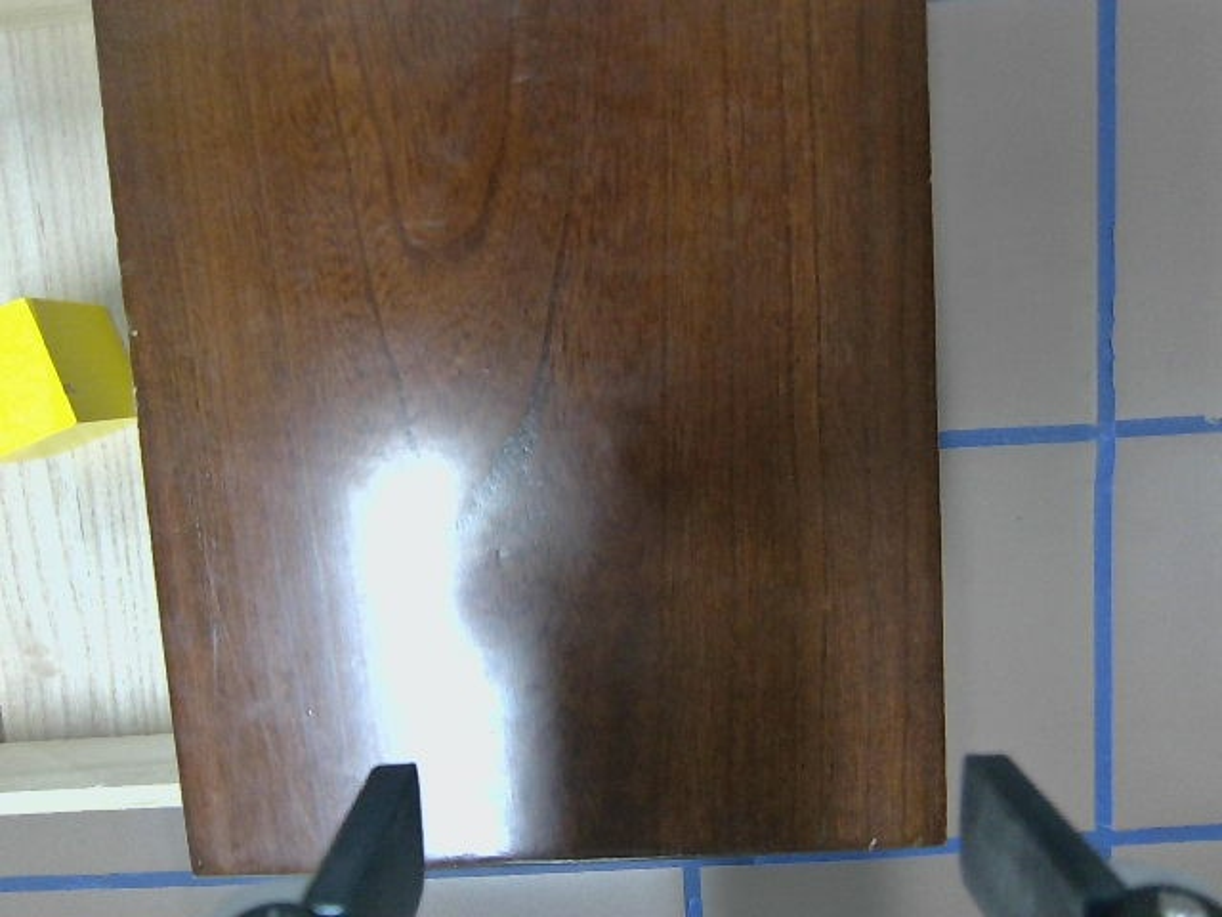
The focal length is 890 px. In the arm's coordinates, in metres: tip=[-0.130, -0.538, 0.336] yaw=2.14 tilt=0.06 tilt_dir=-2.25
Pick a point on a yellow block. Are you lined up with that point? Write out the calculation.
Yellow block: pixel (65, 371)
Going straight down, the gripper lands at: (664, 613)
Error right in the image ~ -0.222 m
Error up in the image ~ 0.087 m
Image right, in the arm's axes = (cos(yaw), sin(yaw)) = (cos(2.14), sin(2.14)) = (-0.539, 0.842)
Image up, in the arm's axes = (-sin(yaw), cos(yaw)) = (-0.842, -0.539)
Move = error right * image right + error up * image up = -0.222 * (-0.539, 0.842) + 0.087 * (-0.842, -0.539) = (0.046, -0.234) m
Goal = tip + move = (-0.130, -0.538) + (0.046, -0.234) = (-0.084, -0.772) m
Length of the move = sqrt(0.046**2 + (-0.234)**2) = 0.238 m
Lined up (within 0.02 m)? 0.238 >= 0.02, so no
